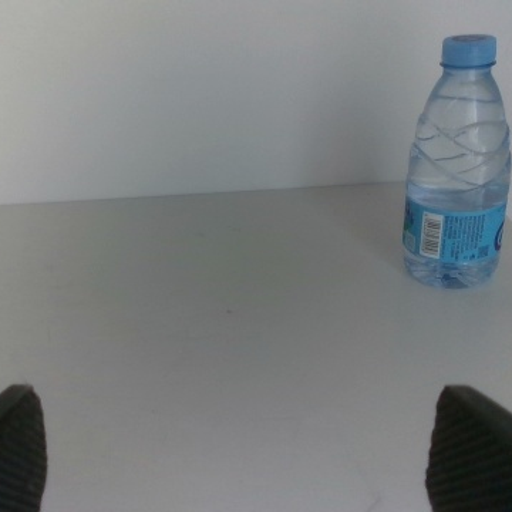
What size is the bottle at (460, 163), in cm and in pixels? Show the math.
Real size ≈ 16.4 cm
Opposite edges: (445, 286), (476, 35)
Size in pixels = √((476 − 445)² + (286 − 35)²) = 253 px
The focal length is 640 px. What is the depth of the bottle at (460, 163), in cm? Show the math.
Distance from the camera = focal length × real size / size in pixels = 640 × 16.4 / 253 = 41.5 cm
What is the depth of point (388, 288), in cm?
46.2
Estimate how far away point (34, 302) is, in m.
0.486
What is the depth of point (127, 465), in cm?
32.8
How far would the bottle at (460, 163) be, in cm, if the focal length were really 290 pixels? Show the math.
Distance from the camera = focal length × real size / size in pixels = 290 × 16.4 / 253 = 18.8 cm
